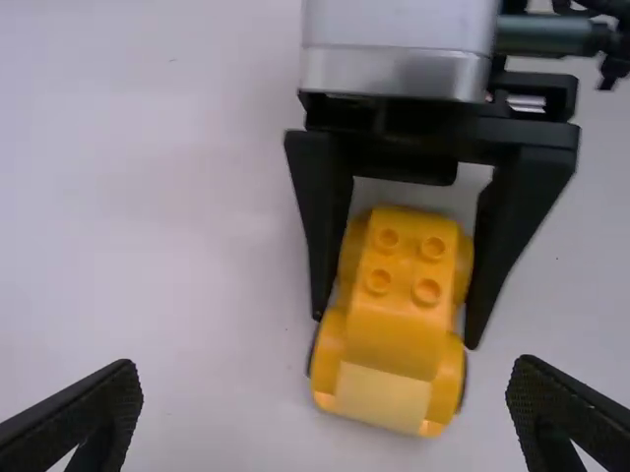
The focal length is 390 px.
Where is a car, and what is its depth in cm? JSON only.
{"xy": [399, 321], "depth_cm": 13.8}
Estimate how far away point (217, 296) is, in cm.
19.8
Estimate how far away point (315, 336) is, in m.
0.176
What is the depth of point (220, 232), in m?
0.216
